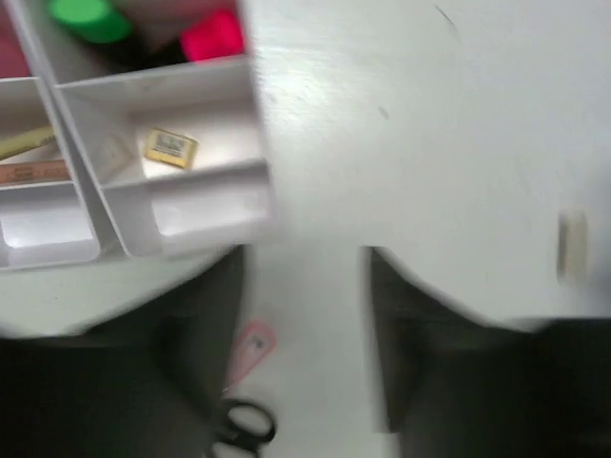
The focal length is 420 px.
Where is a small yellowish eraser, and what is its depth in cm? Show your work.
Pixel: (169, 148)
Opposite edges: (147, 142), (194, 156)
Size in the image = √((194 - 147)² + (156 - 142)²) = 49 px
Real size ≈ 3.4 cm
Depth = focal length · real size / size in the image = 420 · 3.4 / 49 = 29.1 cm
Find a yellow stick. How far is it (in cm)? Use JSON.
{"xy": [21, 144], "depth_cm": 25.3}
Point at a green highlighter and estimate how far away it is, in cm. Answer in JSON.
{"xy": [87, 17], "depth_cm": 19.8}
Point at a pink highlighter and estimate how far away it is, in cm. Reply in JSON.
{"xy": [212, 35], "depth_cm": 24.2}
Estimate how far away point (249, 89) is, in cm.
28.1
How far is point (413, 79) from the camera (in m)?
0.34
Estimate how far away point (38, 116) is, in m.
0.28
